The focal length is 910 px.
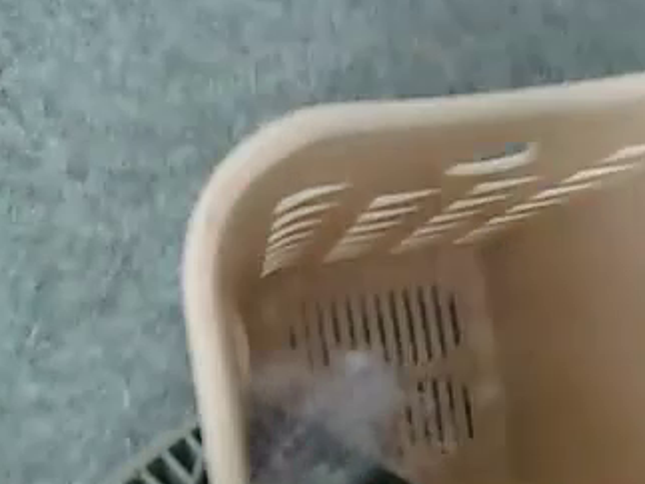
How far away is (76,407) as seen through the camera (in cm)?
23.9

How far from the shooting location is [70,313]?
0.794 feet

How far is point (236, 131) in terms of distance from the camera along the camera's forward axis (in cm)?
25.3

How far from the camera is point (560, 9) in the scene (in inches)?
10.70

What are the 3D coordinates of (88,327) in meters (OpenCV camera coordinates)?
(-0.063, 0.023, 0.242)

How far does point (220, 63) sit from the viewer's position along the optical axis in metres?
0.255

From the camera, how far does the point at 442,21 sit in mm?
268

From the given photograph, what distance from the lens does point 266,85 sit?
256 millimetres

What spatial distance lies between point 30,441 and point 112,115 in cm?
9.0

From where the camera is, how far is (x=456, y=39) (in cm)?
26.7

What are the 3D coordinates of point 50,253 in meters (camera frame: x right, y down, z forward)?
(-0.073, 0.003, 0.243)

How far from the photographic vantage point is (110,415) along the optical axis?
0.239 meters

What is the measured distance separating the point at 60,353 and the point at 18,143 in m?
0.057

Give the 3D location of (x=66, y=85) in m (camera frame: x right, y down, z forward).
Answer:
(-0.069, -0.042, 0.249)
